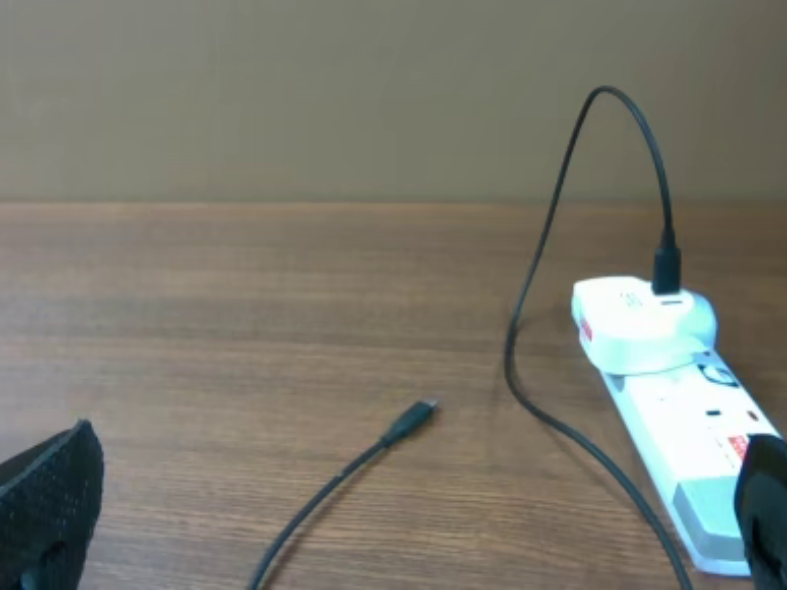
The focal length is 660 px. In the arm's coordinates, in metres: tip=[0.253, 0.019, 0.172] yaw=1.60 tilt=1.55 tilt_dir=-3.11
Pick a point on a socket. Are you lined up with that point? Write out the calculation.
Socket: at (682, 405)
Going straight down, the gripper lands: below the image
Gap right in the image ≈ 0.122 m
Gap up in the image ≈ 0.187 m
Image right, in the arm's axes = (cos(yaw), sin(yaw)) = (cos(1.60), sin(1.60)) = (-0.029, 1.000)
Image up, in the arm's axes = (-sin(yaw), cos(yaw)) = (-1.000, -0.029)
Move = gap right × image right + gap up × image up = 0.122 × (-0.029, 1.000) + 0.187 × (-1.000, -0.029) = (-0.191, 0.117) m
Target = tip + move = (0.253, 0.019) + (-0.191, 0.117) = (0.062, 0.136) m
Length of the move = √((-0.191)² + 0.117²) = 0.224 m
Lined up (within 0.02 m)? 0.224 ≥ 0.02, so no
